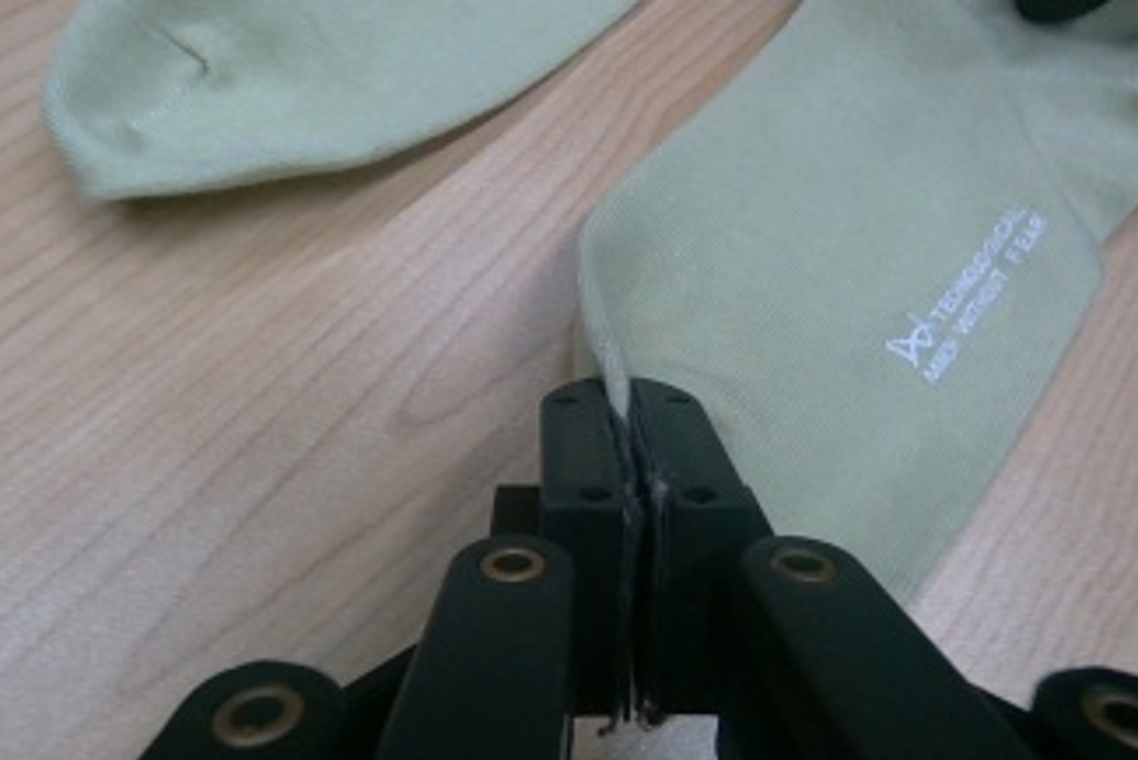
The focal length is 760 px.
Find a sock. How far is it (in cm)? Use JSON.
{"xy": [838, 253], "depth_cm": 12.2}
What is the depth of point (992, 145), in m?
0.147
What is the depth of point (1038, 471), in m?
0.123
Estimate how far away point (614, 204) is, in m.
0.117
